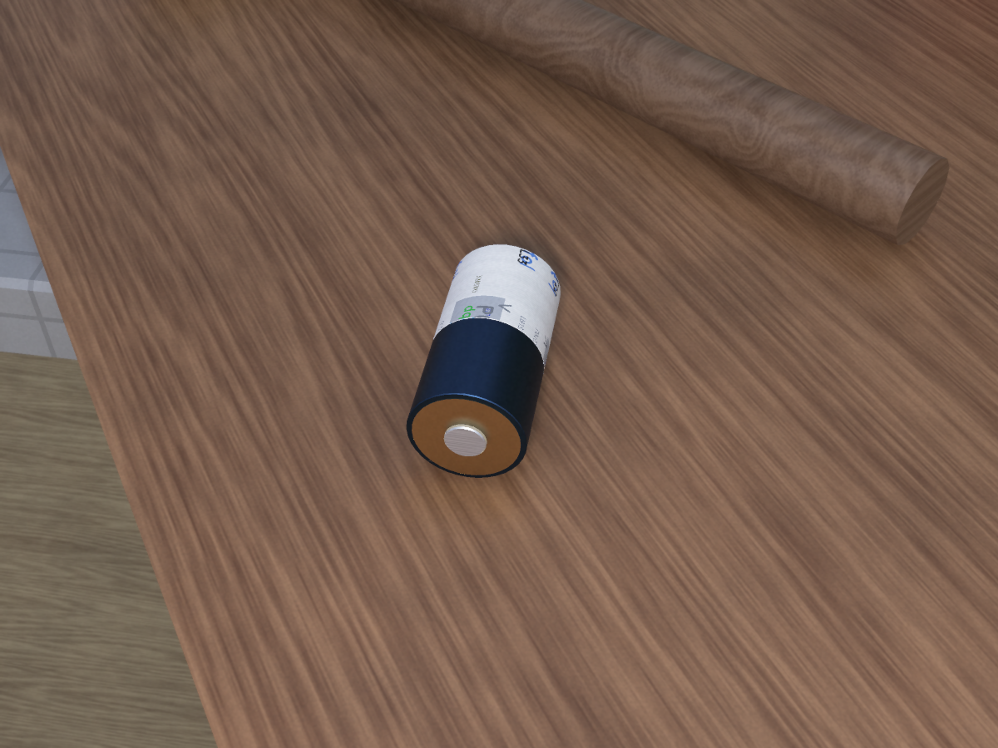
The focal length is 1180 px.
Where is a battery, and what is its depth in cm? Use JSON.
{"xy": [486, 363], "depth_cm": 24.6}
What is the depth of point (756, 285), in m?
0.304
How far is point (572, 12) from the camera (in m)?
0.355
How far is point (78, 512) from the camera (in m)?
1.179
